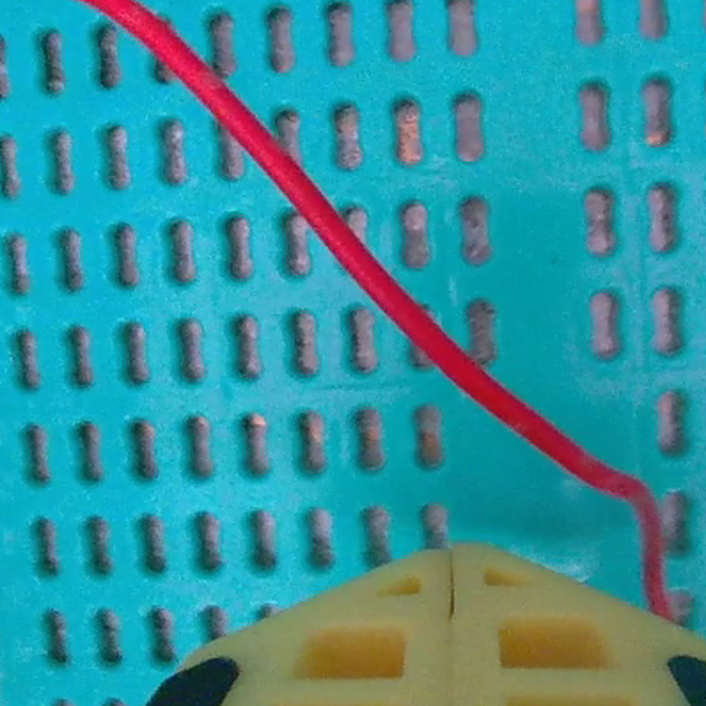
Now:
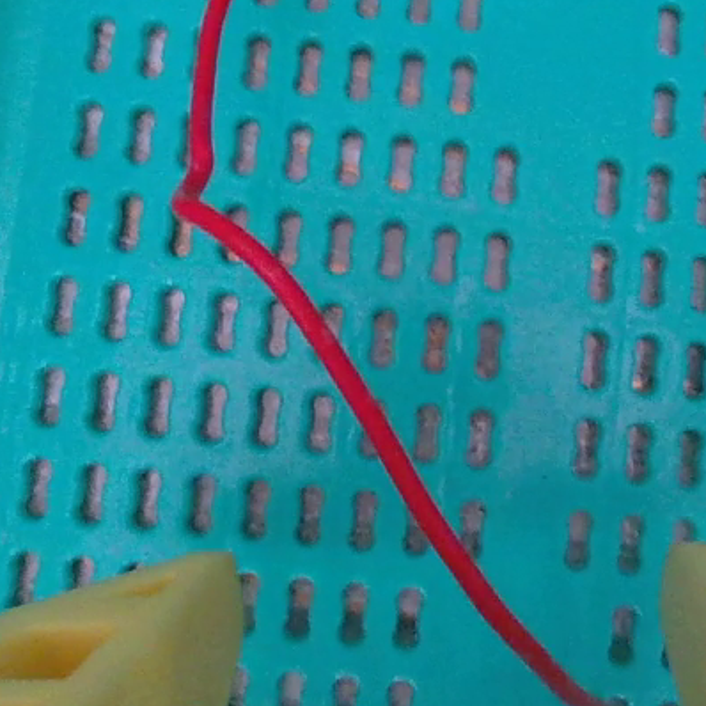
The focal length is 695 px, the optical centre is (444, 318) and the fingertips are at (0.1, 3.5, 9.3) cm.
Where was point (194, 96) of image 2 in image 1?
out of view
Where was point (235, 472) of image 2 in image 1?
[217, 313]
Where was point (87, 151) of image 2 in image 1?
out of view
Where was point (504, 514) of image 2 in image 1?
[515, 311]
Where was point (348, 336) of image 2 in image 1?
[307, 144]
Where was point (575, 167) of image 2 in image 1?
out of view
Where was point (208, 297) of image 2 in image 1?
[149, 126]
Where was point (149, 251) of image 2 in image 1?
[77, 88]
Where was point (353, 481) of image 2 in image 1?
[342, 299]
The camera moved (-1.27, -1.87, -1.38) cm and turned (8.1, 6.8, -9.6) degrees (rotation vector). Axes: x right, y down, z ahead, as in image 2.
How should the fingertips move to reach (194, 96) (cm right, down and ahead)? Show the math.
Same point in image 1: out of view, so can't triangulate
Estimated depth: about 10.4 cm
Right of the camera = (x - centre x) * depth / focal length = (194 - 444) * 10.4 / 695 = -3.7 cm
Down from the camera = (y - centre y) * depth / focal length = (96 - 318) * 10.4 / 695 = -3.3 cm
Offset = (right, down, depth) - fingertips = (-3.7, -3.3, 10.4) - (0.1, 3.5, 9.3) = (-3.8, -6.8, 1.1) cm
Between the fingers? no
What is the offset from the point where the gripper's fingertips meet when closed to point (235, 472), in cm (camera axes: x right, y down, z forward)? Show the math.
Same point in image 1: (217, 313)
Lens distortion: small
Corrected for the turn = (217, 313) rotated by (-8.1, -6.8, 9.6) degrees = (116, 366)
Shift in x = 116 - 235 = -119 px
Pixels from centre = 116 - 444 = -328 px
Depth = (focal length * move right - pixels from centre * move ahead) / shift = (695 * (-1.27) - (-328) * (-1.38)) / (-119) = (-882.65 - 452.64) / (-119) = -1335.29 / (-119) = 11.2 cm
Right of the camera = (x - centre x) * depth / focal length = (235 - 444) * 11.2 / 695 = -3.4 cm
Down from the camera = (y - centre y) * depth / focal length = (472 - 318) * 11.2 / 695 = 2.5 cm
Offset = (right, down, depth) - fingertips = (-3.4, 2.5, 11.2) - (0.1, 3.5, 9.3) = (-3.5, -1.0, 1.9) cm
Between the fingers? no
